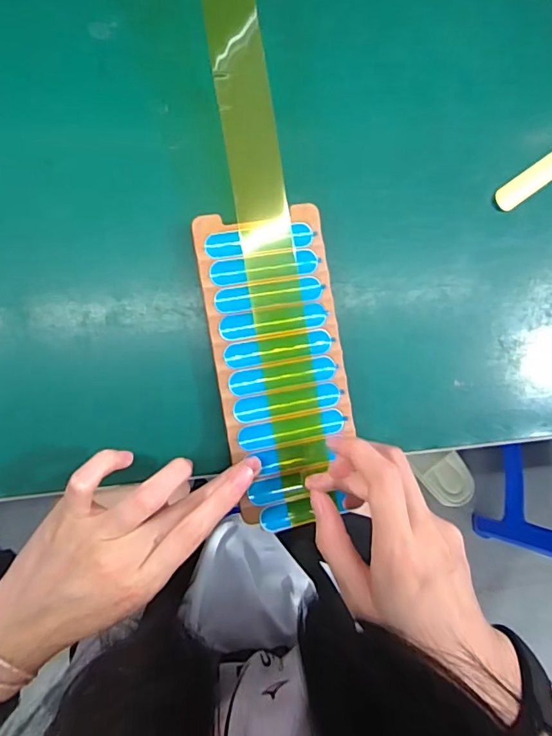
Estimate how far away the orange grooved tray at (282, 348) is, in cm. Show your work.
Edges: (218, 216), (272, 530)
True span ≈ 18.3 cm
Apparent span = √((272 - 218)² + (530 - 216)²) = 319 px
Focal length ≈ 500 px
Distance from the camera = focal length × true span / apparent span = 500 × 18.3 / 319 = 28.7 cm
